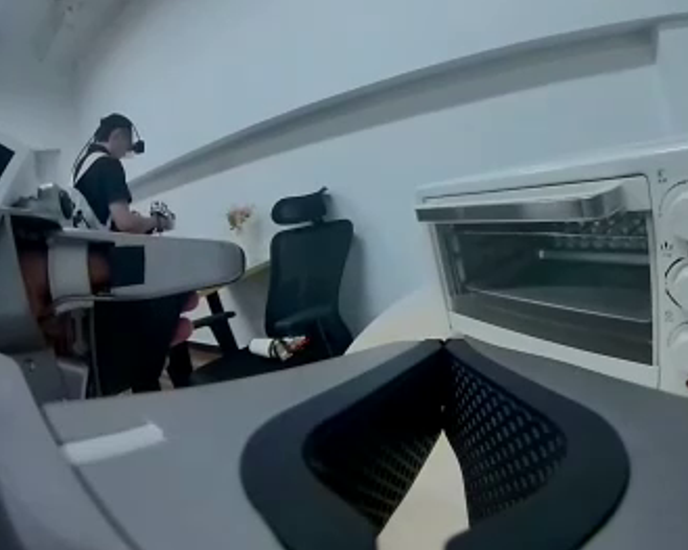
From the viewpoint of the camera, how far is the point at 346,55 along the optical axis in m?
1.16

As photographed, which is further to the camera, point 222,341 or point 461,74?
point 222,341

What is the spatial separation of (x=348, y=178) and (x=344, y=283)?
0.54 metres

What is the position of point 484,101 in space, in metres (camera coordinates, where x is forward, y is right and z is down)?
(1.040, 0.535, -0.688)

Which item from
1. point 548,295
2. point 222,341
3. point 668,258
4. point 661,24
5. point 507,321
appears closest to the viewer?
point 668,258

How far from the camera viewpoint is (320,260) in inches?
59.40

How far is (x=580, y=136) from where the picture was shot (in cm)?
89.2

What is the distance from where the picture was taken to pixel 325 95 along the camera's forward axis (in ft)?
4.18

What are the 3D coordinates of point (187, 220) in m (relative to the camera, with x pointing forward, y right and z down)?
(2.229, -1.101, -0.331)

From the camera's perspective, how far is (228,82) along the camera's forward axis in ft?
5.11

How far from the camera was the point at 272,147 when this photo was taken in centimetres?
165.7

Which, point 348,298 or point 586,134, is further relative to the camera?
point 348,298

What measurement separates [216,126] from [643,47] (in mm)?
2140

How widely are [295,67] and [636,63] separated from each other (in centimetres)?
150.9

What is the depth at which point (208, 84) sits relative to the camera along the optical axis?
5.415ft

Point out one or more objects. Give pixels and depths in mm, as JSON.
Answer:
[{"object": "oven", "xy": [594, 260], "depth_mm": 425}]

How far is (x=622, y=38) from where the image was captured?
0.65 metres

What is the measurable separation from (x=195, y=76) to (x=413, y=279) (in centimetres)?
173.0
